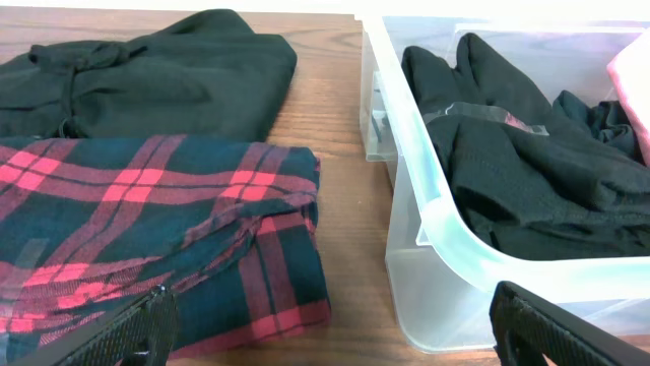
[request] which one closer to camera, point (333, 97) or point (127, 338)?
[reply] point (127, 338)
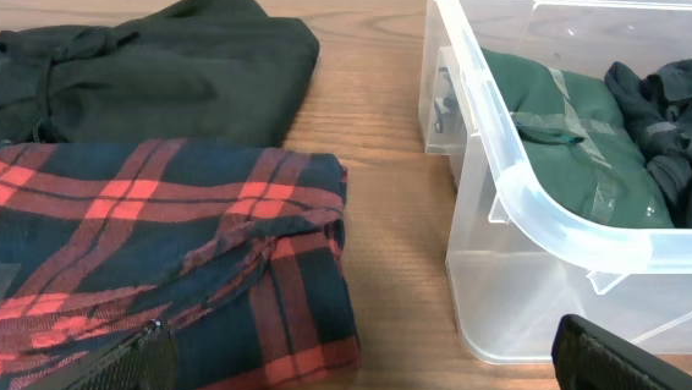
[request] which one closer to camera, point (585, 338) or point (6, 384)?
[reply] point (585, 338)
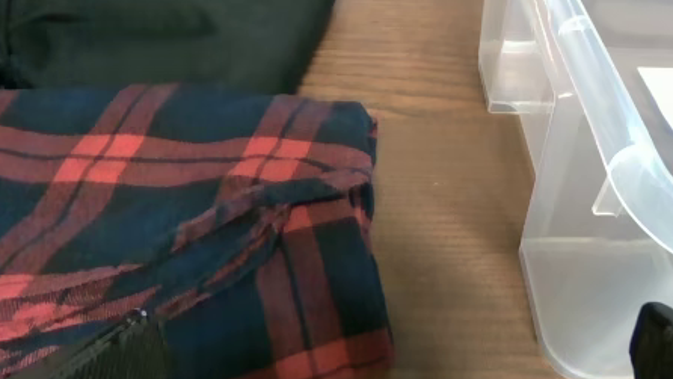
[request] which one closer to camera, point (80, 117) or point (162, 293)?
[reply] point (162, 293)
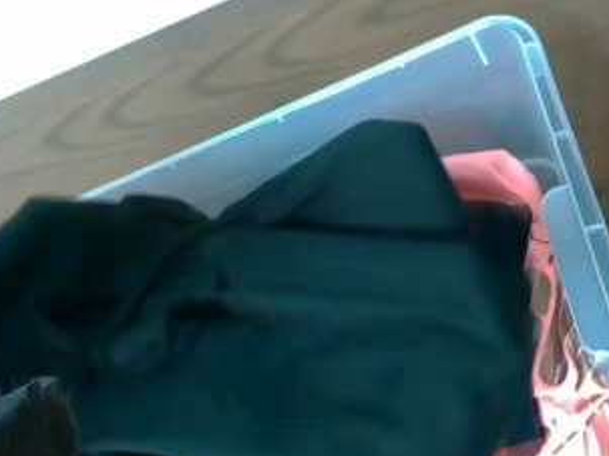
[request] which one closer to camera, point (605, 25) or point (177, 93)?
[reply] point (605, 25)
